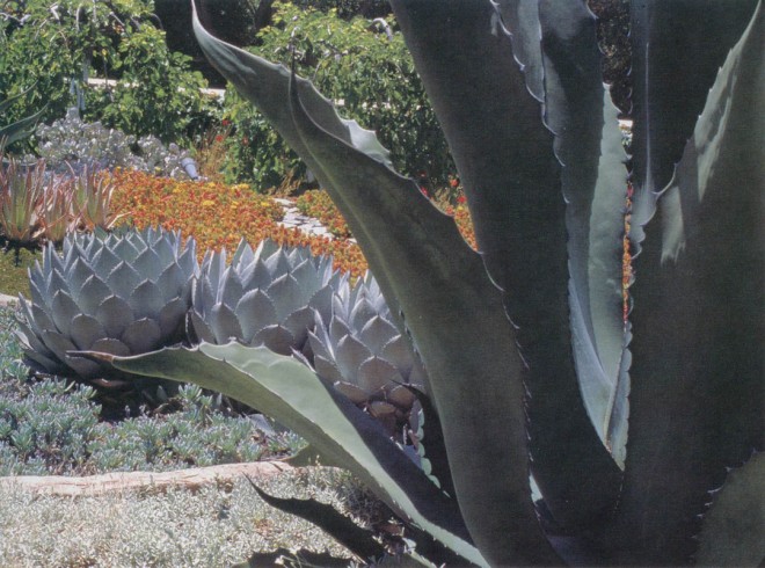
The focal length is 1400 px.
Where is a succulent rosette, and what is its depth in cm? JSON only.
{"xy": [107, 300], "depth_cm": 393.5}
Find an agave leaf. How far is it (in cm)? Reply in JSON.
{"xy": [422, 299], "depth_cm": 223.3}
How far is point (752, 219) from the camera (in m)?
2.180
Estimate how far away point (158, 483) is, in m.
3.251
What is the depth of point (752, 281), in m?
2.218
